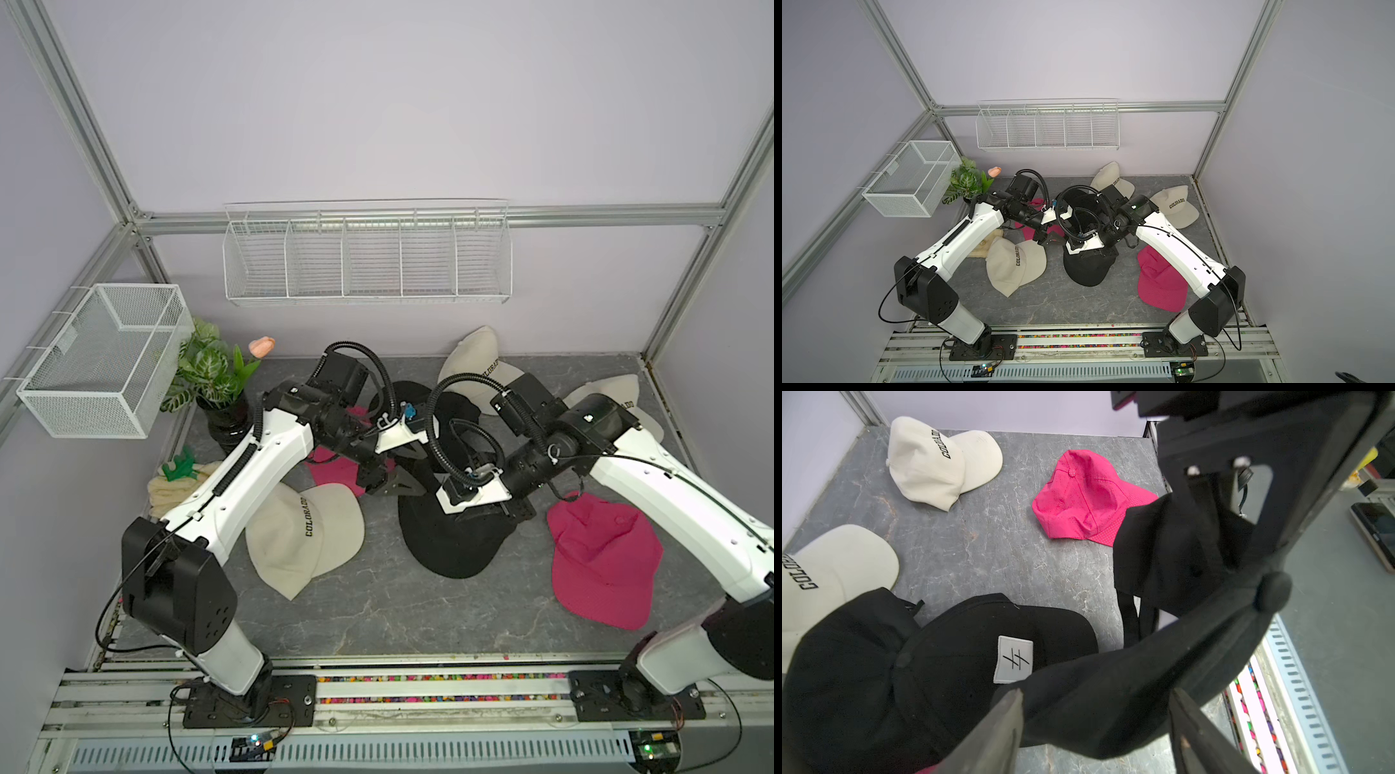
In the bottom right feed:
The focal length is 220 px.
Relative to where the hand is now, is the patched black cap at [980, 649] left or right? Hmm, left.
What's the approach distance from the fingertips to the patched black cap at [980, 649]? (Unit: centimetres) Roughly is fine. Approximately 12 cm.
